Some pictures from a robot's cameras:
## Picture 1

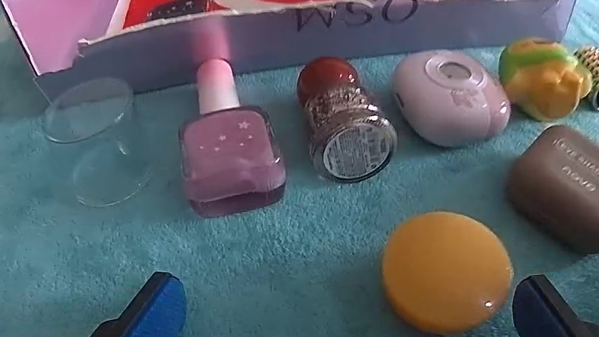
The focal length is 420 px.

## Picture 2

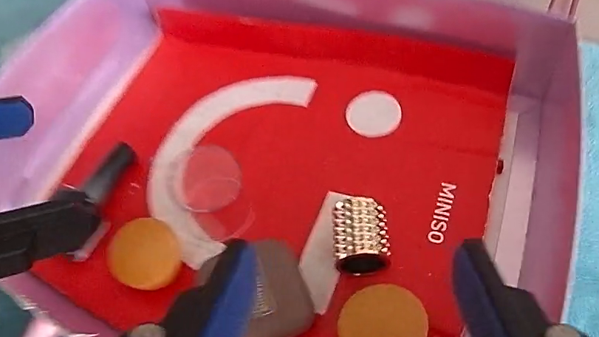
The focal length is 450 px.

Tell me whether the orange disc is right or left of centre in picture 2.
left

